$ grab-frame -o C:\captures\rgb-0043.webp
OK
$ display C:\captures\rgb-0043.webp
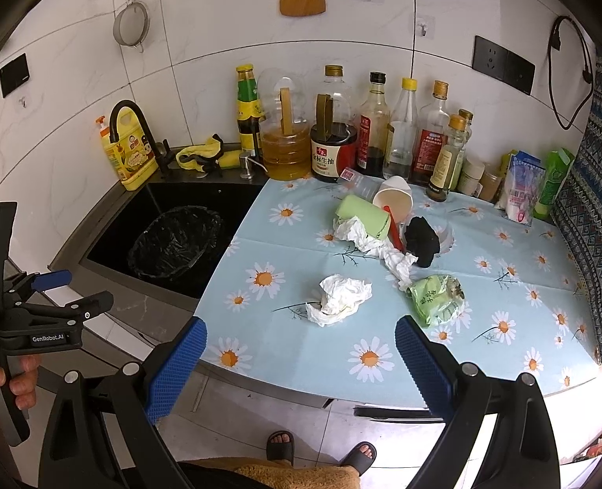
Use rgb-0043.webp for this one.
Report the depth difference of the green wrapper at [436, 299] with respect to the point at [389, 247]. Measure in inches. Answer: -3.2 inches
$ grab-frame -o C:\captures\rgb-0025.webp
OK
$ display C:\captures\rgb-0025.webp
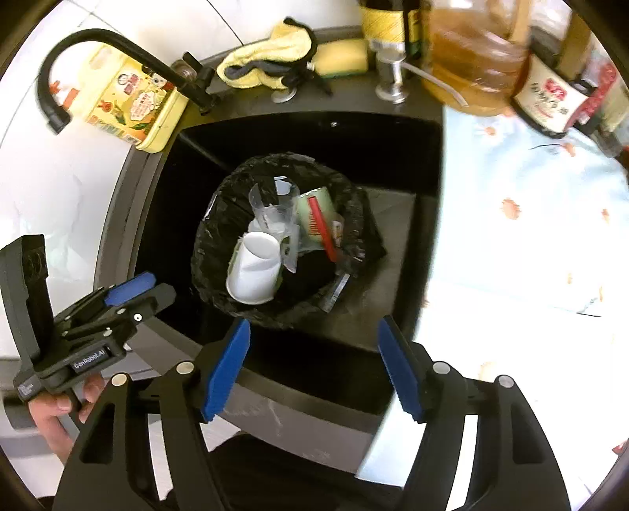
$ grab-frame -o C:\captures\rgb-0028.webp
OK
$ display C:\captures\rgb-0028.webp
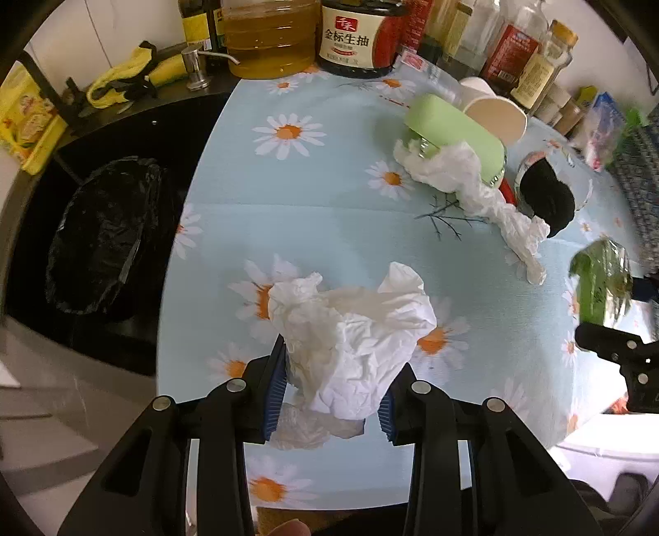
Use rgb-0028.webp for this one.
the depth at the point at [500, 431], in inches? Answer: 2.0 inches
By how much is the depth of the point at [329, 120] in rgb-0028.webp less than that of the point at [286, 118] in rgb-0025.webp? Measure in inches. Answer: 2.3 inches
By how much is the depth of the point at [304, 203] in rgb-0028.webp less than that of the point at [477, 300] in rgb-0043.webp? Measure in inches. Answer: 5.1 inches
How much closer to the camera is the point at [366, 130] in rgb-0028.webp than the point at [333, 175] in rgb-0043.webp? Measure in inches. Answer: 11.8 inches
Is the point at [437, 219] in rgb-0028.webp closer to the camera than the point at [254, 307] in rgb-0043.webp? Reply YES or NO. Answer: YES
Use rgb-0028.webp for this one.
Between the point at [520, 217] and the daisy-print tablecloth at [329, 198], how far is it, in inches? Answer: 6.6 inches
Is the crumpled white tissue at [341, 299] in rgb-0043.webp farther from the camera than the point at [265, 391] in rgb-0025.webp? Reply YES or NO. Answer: YES
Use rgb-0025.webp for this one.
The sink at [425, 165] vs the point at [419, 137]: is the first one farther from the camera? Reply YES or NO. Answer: YES
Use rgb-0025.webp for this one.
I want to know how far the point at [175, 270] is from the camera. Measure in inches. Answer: 15.6 inches
